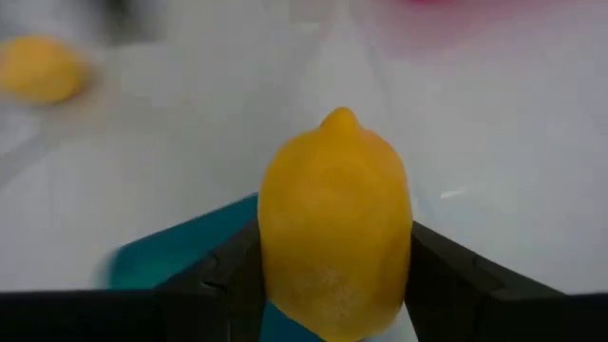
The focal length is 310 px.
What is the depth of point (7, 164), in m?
0.277
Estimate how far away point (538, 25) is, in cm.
22.3
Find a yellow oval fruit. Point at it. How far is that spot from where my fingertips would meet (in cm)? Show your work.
Where the fingertips would meet: pixel (335, 225), depth ≈ 10.9 cm
Yellow oval fruit: pixel (334, 210), depth ≈ 7.6 cm
Forward = object depth - fingertip depth = 7.6 - 10.9 = -3.3 cm
Right of the fingertips ≈ -0.3 cm
Down from the fingertips ≈ -0.9 cm
Distance = sqrt(forward^2 + right^2 + down^2) = sqrt((-3.3)^2 + (-0.3)^2 + (-0.9)^2) = 3.4 cm
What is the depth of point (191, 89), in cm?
26.1
